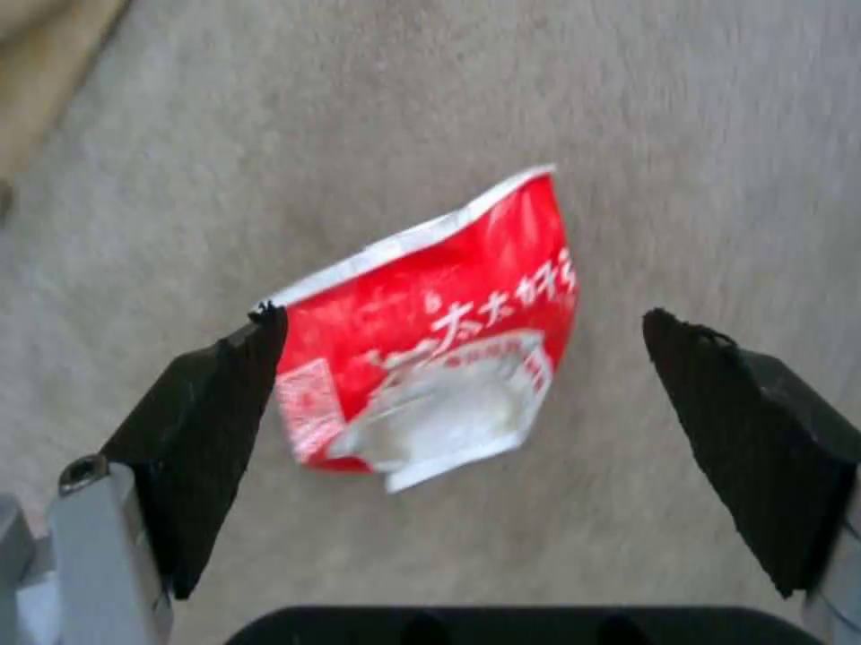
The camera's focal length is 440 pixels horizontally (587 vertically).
- How long is the red packet, measured along its longest visible side?
[A] 0.25 m
[B] 0.15 m
- B
- Along the viewing direction, how far away is the red packet?
[A] 0.05 m
[B] 0.21 m
[C] 0.43 m
[D] 0.10 m
- B
